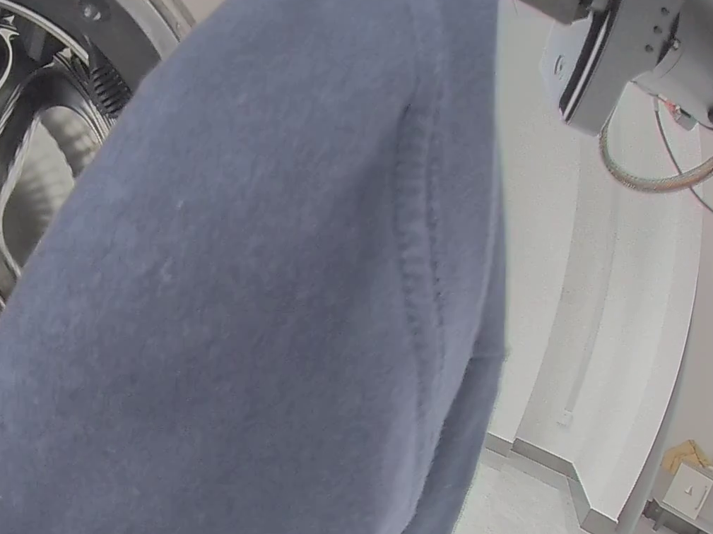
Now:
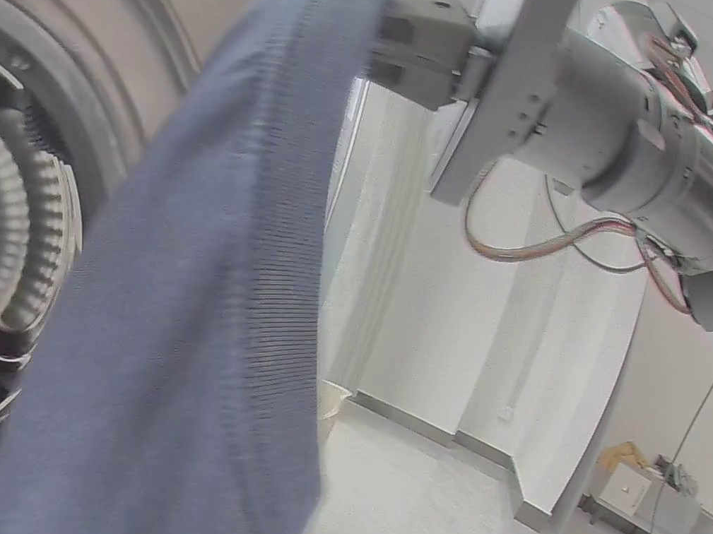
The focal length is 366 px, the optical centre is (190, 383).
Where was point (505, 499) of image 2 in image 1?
[569, 508]
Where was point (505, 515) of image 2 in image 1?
[570, 524]
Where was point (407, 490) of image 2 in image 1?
[471, 502]
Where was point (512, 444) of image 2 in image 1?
[573, 450]
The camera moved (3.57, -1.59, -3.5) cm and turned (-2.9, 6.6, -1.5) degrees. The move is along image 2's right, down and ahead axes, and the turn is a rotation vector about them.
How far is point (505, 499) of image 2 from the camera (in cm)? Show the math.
Same point in image 1: (569, 508)
Lens distortion: too large to triangulate
Depth by eye ≈ 137.7 cm
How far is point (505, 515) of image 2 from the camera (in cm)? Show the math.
Same point in image 1: (570, 524)
Lens distortion: too large to triangulate
Depth by eye ≈ 120.9 cm
